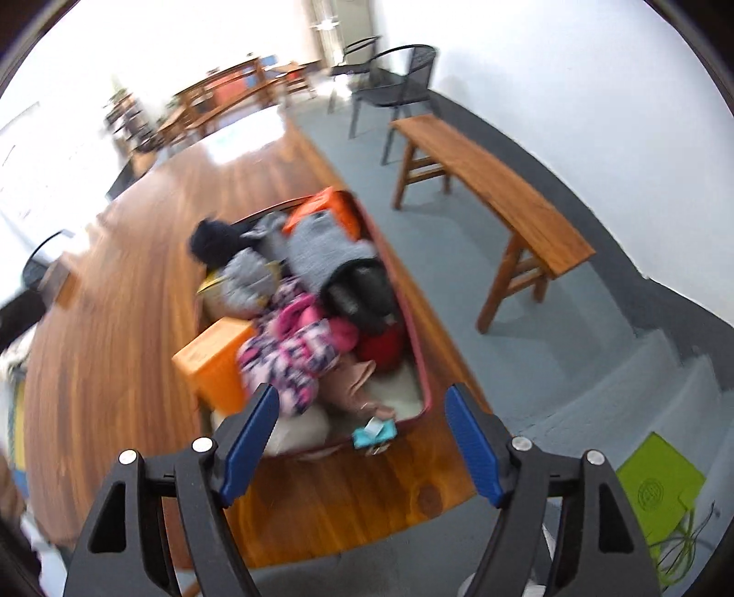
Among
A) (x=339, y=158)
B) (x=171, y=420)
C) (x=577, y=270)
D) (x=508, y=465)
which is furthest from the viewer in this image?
(x=339, y=158)

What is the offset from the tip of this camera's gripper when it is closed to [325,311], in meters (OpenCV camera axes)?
(-0.026, -0.037, 0.070)

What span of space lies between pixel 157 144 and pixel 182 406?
4.389m

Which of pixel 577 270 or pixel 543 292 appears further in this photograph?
pixel 577 270

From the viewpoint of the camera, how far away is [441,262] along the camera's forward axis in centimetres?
119.9

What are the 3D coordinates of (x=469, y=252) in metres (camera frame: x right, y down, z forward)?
(0.495, -0.274, 1.205)

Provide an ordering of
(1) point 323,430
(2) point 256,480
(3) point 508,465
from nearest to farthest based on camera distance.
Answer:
(3) point 508,465 < (1) point 323,430 < (2) point 256,480

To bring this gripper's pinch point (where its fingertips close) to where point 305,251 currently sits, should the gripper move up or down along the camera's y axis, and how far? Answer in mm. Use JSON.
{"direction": "up", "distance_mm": 82}

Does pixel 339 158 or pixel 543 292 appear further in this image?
pixel 339 158

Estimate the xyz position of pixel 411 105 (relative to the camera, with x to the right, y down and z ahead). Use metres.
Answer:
(0.463, -1.922, 2.071)

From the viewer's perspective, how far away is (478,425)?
0.268 ft

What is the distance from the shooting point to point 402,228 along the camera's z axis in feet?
4.356

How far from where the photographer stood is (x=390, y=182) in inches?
59.50

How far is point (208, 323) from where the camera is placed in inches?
9.53

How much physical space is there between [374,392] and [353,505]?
0.100 metres

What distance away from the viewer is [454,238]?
1.255m

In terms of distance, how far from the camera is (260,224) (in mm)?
280

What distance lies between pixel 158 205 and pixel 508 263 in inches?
37.44

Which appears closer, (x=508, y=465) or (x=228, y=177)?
(x=508, y=465)

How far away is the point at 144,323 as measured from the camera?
313 mm

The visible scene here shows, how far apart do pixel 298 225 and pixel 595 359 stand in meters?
1.221

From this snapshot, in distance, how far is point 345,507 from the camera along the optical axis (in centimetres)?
19.0

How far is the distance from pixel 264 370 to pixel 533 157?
167.6 centimetres

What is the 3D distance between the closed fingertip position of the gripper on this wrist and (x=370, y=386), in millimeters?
108

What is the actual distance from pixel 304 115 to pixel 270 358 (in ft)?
9.587

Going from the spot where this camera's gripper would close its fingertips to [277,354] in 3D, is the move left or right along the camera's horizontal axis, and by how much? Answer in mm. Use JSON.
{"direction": "left", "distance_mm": 50}

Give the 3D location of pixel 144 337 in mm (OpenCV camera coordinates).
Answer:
(-298, 34, 301)
